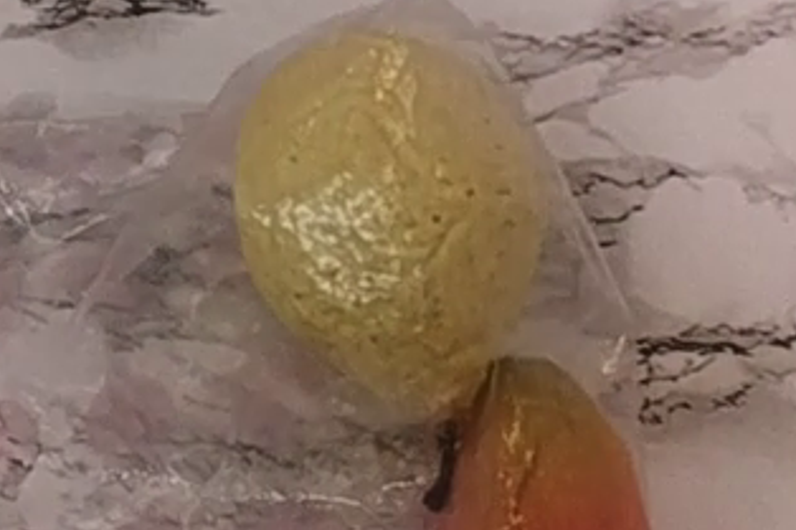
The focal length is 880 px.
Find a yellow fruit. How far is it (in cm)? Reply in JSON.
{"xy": [389, 191], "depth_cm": 17.0}
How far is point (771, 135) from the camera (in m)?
0.23
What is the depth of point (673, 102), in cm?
24.0
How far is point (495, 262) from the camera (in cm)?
17.8
